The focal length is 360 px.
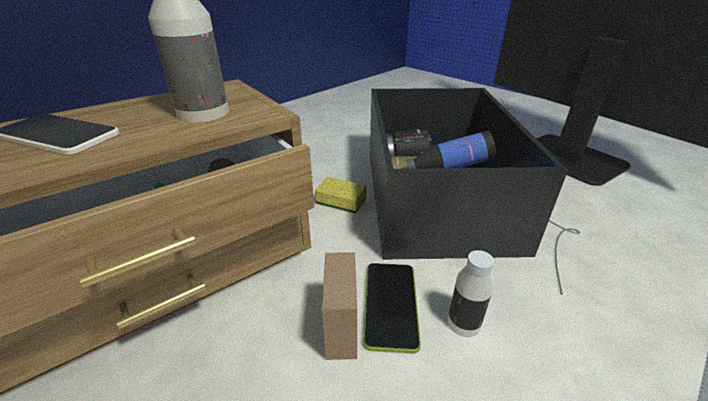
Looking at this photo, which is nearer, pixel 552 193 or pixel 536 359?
pixel 536 359

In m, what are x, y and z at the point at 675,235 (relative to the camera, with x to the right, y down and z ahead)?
(0.588, 0.064, 0.666)

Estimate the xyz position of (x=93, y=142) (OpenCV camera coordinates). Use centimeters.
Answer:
(-30.4, -6.8, 42.4)

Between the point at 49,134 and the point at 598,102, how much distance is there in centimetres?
96.9

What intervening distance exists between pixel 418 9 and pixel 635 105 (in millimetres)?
976

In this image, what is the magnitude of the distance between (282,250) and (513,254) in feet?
1.265

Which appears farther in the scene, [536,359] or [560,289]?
[560,289]

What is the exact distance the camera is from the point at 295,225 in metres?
0.574

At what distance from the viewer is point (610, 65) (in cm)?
74.6

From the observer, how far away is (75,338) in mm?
440

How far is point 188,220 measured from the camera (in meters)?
0.407

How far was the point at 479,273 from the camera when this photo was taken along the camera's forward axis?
1.422 feet

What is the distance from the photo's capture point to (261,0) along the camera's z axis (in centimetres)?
104.6

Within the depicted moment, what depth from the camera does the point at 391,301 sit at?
1.742ft

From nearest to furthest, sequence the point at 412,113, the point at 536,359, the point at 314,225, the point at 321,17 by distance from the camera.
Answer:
the point at 536,359
the point at 314,225
the point at 412,113
the point at 321,17

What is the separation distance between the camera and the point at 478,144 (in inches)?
26.68

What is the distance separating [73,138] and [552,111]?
49.06 inches
